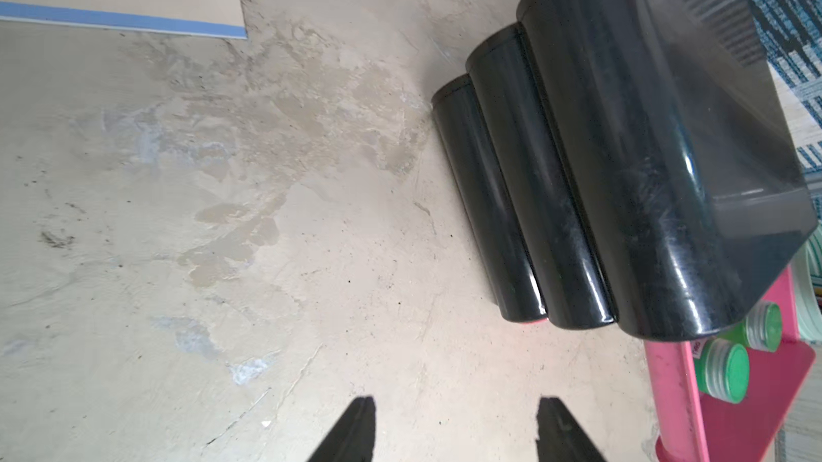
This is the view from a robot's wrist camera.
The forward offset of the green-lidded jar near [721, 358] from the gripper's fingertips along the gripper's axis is 9.0 cm.
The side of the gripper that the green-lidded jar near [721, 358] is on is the right.
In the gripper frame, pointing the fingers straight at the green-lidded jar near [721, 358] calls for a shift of 16.1 cm right and 7.8 cm down.
